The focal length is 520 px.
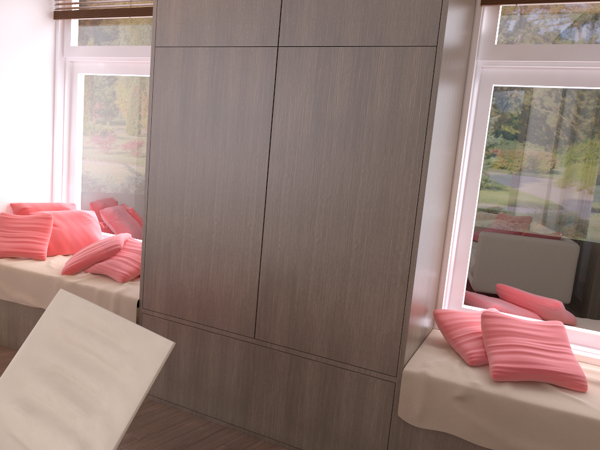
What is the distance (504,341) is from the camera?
2.18 metres

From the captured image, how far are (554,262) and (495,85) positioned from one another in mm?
904

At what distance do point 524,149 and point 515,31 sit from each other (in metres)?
0.55

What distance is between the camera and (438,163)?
218 cm

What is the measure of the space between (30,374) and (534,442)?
184 centimetres

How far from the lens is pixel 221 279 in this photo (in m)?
2.48

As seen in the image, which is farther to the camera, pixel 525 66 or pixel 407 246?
pixel 525 66

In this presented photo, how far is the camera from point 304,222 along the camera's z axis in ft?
7.40

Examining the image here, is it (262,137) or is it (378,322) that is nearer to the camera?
(378,322)

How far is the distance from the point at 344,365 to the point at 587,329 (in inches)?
47.3

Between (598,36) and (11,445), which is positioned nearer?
(11,445)

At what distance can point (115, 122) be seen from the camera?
3.62 m

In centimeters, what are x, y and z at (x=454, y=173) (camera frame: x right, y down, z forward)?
(76, -25, 255)

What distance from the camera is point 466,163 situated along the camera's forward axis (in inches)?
101

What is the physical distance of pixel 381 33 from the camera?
6.69ft

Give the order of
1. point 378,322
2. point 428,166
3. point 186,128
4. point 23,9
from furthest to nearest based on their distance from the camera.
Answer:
point 23,9, point 186,128, point 378,322, point 428,166

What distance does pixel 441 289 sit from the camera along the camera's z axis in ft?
8.61

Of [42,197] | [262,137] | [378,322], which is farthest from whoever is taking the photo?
[42,197]

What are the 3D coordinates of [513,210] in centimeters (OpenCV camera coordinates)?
(105, -7, 256)

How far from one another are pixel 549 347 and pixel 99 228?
2915mm

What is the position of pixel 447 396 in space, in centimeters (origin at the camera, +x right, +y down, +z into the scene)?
(58, 67, 204)

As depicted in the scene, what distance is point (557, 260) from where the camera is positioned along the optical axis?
2.49 m

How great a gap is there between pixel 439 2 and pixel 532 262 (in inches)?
52.5
